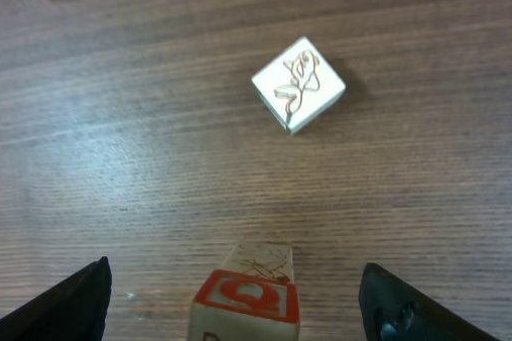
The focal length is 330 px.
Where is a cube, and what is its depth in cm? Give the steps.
Location: (299, 85)
Opposite edges: (269, 108), (326, 63)
Size in pixels = √((326 - 269)² + (108 - 63)²) = 73 px
Physical size ≈ 3.1 cm
Distance from the camera = focal length × physical size / size in pixels = 330 × 3.1 / 73 = 14.0 cm
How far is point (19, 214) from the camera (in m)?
0.203
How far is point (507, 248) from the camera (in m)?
0.156
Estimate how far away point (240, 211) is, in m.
0.179
